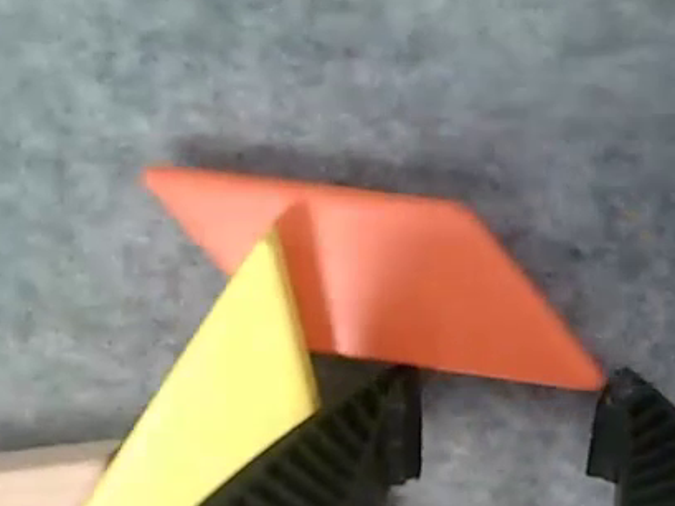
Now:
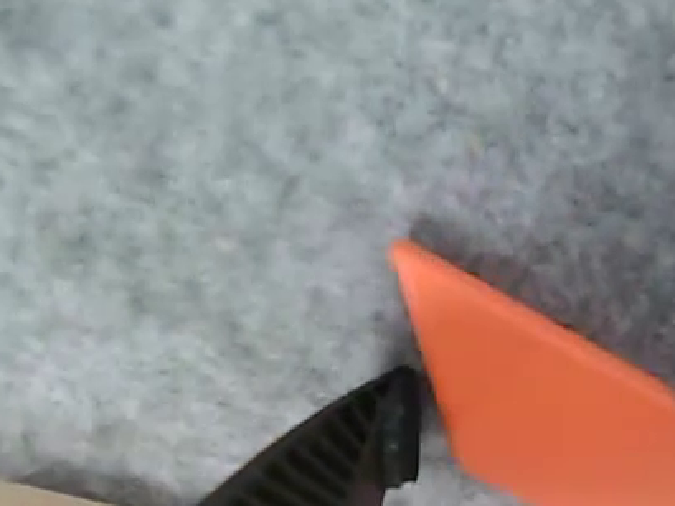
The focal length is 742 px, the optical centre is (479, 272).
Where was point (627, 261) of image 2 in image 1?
[368, 97]
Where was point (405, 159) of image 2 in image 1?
[137, 97]
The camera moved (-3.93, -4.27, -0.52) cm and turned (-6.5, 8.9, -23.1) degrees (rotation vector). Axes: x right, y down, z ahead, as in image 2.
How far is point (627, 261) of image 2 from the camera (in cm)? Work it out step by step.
Same point in image 1: (368, 97)
Lens distortion: small
With the camera's turn undone = (368, 97) rotated by (6.5, -8.9, 23.1) degrees = (345, -55)
Shift in y = -55 - 261 = -316 px
Pixels from centre = -55 - 272 = -327 px
Depth = (focal length * move down - pixels from centre * move ahead) / shift = (742 * (-4.27) - (-327) * (-0.52)) / (-316) = (-3168.34 - 170.04) / (-316) = -3338.38 / (-316) = 10.6 cm
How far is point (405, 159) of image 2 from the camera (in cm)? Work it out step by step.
Same point in image 1: (137, 97)
Lens distortion: small
With the camera's turn undone = (137, 97) rotated by (6.5, -8.9, 23.1) degrees = (99, -175)
Shift in y = -175 - 159 = -334 px
Pixels from centre = -175 - 272 = -447 px
Depth = (focal length * move down - pixels from centre * move ahead) / shift = (742 * (-4.27) - (-447) * (-0.52)) / (-334) = (-3168.34 - 232.44) / (-334) = -3400.78 / (-334) = 10.2 cm
